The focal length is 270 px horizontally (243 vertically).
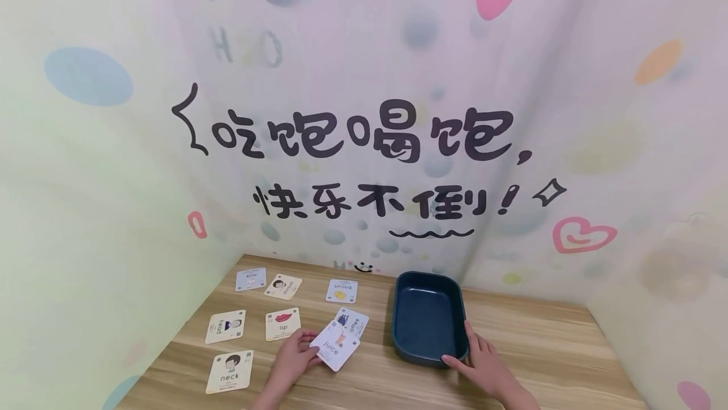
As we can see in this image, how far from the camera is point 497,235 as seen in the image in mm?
656

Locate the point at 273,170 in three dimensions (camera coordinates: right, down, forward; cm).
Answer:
(-20.5, -8.6, 60.8)

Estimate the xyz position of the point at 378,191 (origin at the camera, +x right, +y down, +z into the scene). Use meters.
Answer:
(0.030, -0.033, 0.626)

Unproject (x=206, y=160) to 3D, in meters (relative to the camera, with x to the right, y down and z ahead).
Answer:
(-0.336, -0.104, 0.575)

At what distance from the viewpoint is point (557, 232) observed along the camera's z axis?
0.638 metres

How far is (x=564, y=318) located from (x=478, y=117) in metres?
0.648

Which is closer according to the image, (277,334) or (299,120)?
(299,120)

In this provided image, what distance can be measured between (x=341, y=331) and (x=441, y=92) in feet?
1.863

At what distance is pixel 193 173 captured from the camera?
1.857 feet

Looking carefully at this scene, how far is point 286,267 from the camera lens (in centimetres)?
82.2

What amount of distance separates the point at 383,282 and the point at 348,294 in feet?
0.368

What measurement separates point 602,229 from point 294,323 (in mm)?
751

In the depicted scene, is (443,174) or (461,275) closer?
(443,174)

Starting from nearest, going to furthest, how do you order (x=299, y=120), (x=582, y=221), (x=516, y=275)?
(x=299, y=120) → (x=582, y=221) → (x=516, y=275)

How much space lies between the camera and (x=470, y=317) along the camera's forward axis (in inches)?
28.81

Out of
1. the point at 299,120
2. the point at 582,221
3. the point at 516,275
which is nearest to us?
the point at 299,120

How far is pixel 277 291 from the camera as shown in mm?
743

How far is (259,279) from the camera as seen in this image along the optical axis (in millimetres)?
771

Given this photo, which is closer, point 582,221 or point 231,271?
point 582,221

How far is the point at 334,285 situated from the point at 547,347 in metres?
0.550

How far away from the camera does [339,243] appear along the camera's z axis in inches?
29.68

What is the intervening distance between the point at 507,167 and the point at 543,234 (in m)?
0.243

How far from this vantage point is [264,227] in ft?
2.502
